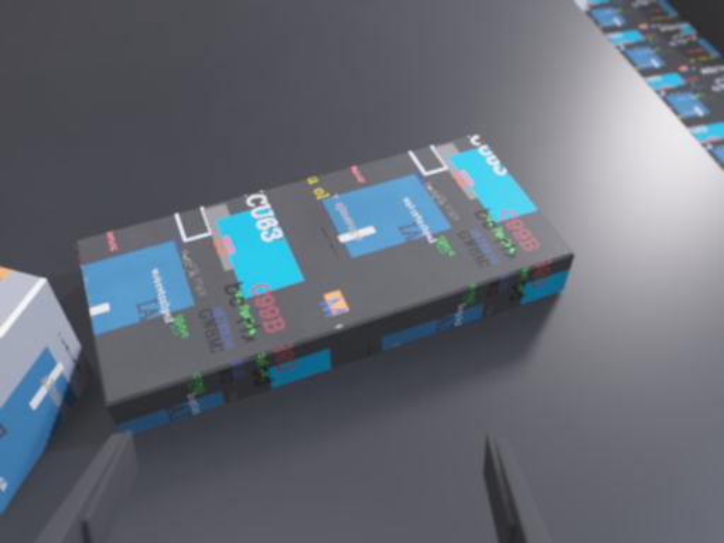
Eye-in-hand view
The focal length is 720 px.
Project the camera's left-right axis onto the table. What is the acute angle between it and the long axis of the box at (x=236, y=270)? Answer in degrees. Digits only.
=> 22
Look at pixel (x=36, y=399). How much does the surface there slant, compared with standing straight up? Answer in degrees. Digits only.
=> 0
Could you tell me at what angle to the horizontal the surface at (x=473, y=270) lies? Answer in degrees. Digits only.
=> 0
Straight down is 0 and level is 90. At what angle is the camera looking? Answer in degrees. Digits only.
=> 41
